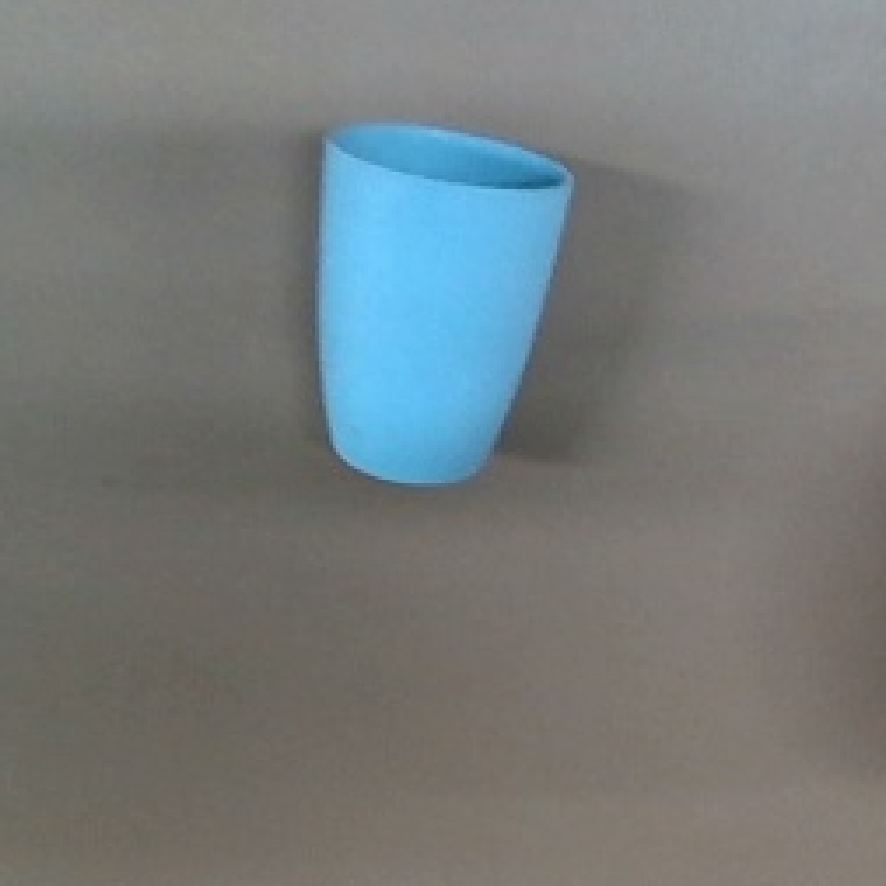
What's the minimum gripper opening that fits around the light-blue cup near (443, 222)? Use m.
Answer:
0.072 metres wide.
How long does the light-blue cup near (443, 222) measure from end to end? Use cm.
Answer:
11.9 centimetres end to end.
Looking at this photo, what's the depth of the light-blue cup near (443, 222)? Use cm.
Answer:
Roughly 41.2 centimetres.
